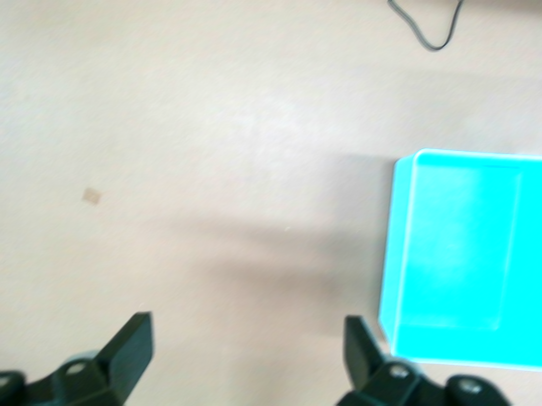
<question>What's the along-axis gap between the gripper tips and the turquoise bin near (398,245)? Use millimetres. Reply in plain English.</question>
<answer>347 mm along the approach axis.</answer>
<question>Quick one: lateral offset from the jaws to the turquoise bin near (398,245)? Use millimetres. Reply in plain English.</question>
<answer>For the turquoise bin near (398,245): 212 mm to the right.</answer>
